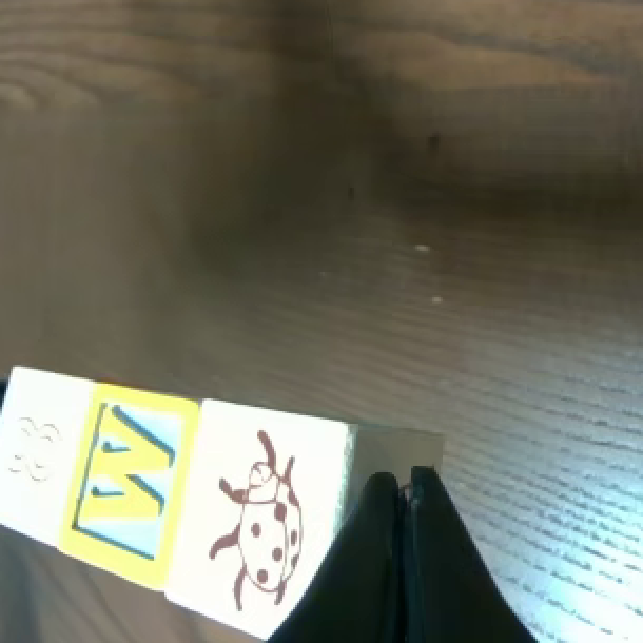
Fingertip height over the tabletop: 107 mm
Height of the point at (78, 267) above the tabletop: 0 mm
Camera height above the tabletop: 183 mm
